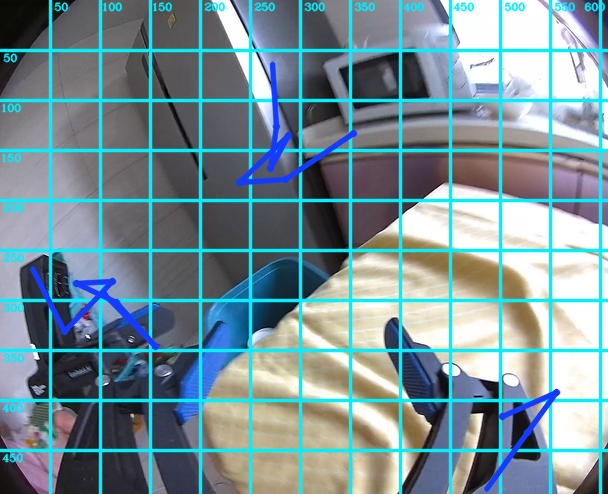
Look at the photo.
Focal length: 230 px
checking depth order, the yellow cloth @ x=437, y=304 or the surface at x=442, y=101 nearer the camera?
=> The yellow cloth @ x=437, y=304.
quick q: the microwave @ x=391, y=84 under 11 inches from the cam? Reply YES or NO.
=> NO.
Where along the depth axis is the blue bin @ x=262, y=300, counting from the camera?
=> 16.6 inches.
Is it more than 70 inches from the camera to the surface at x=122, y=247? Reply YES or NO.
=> NO.
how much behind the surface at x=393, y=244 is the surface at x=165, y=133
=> 23.0 inches.
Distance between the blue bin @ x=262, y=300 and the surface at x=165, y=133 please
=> 39.6 inches.
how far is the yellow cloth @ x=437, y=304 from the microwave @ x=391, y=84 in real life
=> 27.0 inches.
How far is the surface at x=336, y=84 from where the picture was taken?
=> 24.1 inches.
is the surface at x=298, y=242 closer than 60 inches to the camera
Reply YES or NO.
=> YES.
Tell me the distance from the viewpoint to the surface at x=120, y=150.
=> 33.7 inches.
